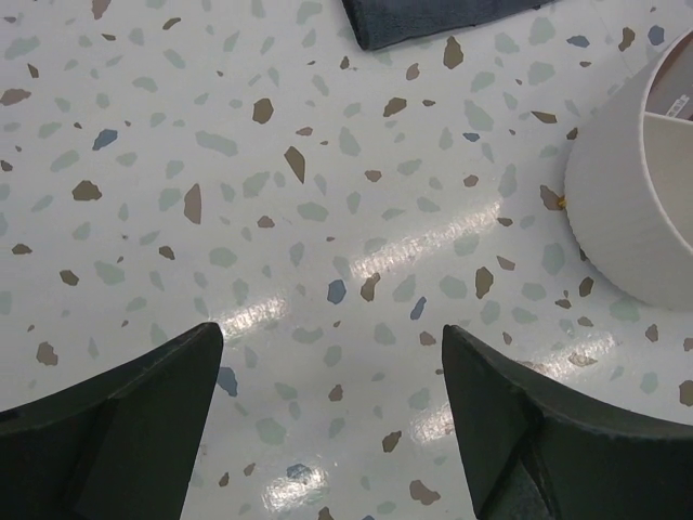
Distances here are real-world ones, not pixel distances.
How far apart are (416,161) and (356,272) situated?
0.09m

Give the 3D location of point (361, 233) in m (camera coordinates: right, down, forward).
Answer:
(0.005, -0.020, 0.278)

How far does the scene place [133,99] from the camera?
0.952 ft

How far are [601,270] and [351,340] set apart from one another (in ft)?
0.52

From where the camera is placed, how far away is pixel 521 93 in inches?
11.52

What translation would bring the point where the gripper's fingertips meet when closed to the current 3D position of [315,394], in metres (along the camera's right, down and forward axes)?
(-0.015, 0.058, 0.115)

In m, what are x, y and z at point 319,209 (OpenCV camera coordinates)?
(-0.022, -0.036, 0.280)

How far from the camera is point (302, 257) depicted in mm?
276

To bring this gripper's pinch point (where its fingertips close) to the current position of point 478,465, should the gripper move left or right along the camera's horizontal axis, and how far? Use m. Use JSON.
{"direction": "right", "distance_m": 0.040}

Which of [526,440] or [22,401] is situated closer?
[526,440]

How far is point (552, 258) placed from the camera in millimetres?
276

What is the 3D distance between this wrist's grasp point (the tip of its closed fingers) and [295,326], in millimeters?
125

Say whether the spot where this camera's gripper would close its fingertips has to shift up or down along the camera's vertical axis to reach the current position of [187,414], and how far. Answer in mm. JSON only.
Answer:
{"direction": "down", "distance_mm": 17}

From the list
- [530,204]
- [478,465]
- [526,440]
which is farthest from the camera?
[530,204]

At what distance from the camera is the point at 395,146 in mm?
287

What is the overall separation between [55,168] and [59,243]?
0.05 meters

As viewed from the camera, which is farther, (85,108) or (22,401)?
(85,108)

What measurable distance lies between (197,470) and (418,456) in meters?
0.14

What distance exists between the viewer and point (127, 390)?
0.281 ft

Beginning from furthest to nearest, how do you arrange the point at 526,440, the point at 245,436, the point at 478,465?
the point at 245,436
the point at 478,465
the point at 526,440

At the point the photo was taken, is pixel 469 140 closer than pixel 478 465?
No

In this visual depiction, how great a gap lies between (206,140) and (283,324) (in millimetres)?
136

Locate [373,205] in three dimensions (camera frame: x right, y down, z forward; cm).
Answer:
(1.3, -3.9, 28.1)

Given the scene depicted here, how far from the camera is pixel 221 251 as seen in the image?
10.86 inches

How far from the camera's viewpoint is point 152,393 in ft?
0.31

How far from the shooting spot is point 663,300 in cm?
23.3

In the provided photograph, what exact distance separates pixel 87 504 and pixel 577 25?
37.5 cm
